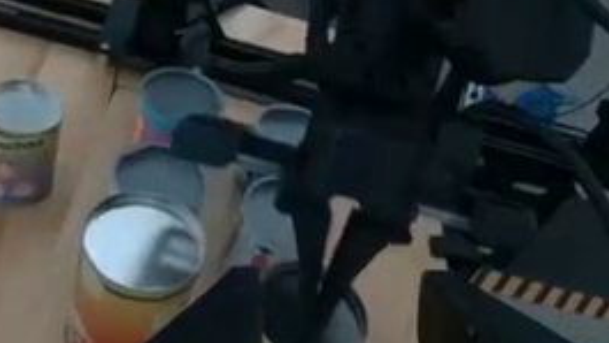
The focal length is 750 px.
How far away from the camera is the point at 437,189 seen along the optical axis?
1.171 ft

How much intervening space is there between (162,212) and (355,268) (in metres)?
0.116

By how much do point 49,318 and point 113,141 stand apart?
228mm

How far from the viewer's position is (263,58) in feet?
3.111

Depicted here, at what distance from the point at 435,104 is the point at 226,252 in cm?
23.4

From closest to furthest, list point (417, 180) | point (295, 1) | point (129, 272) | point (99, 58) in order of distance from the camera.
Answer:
point (417, 180), point (129, 272), point (99, 58), point (295, 1)

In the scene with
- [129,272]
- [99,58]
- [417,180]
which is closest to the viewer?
[417,180]

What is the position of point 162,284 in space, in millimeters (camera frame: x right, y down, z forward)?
(-75, 59, 389)

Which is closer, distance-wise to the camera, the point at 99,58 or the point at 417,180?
the point at 417,180

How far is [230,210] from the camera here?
1.866 ft

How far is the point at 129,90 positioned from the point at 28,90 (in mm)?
200

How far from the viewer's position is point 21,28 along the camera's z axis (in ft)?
2.809

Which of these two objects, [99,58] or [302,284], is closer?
[302,284]

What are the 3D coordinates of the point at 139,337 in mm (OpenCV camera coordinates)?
(-91, 90, 402)

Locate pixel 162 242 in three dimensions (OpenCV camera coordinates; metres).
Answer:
(-0.079, 0.039, 0.407)

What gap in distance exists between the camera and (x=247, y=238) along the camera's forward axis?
497 millimetres

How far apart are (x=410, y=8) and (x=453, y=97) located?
0.051 meters

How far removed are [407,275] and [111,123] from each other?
357 mm

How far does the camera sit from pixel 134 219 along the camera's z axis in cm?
41.3

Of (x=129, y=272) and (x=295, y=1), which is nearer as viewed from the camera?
(x=129, y=272)

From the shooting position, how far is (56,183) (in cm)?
72.0

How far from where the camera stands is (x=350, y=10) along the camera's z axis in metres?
0.365

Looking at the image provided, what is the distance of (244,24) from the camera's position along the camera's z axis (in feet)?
3.293
